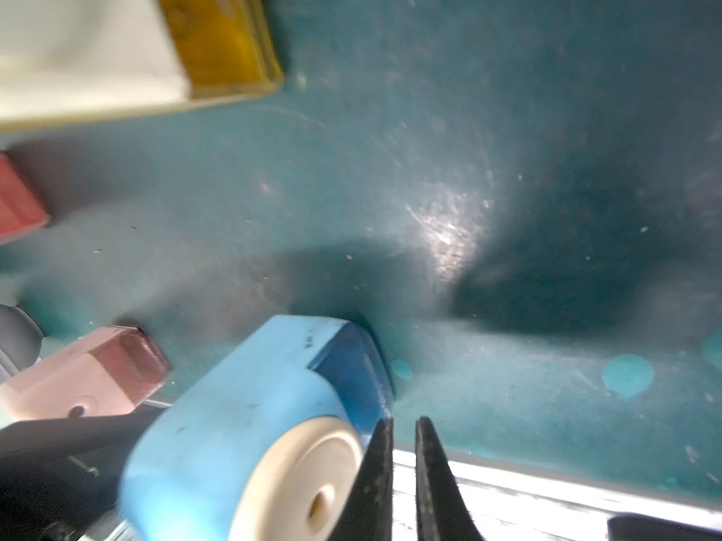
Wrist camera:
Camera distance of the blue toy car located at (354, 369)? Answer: 126 mm
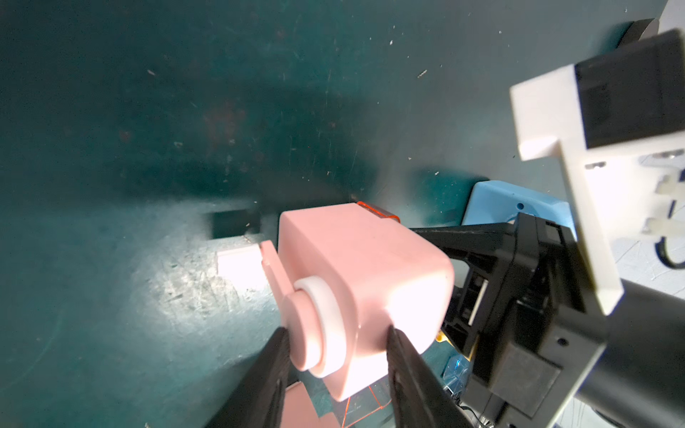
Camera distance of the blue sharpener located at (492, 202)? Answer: 224 mm
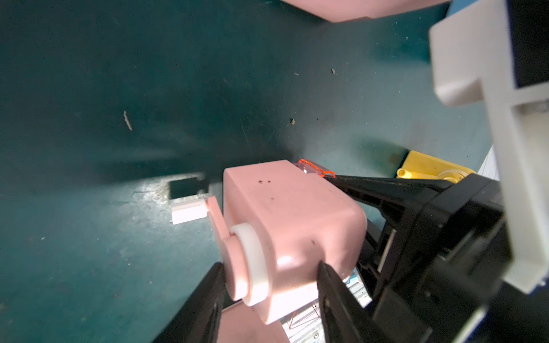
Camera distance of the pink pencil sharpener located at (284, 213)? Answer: 91 mm
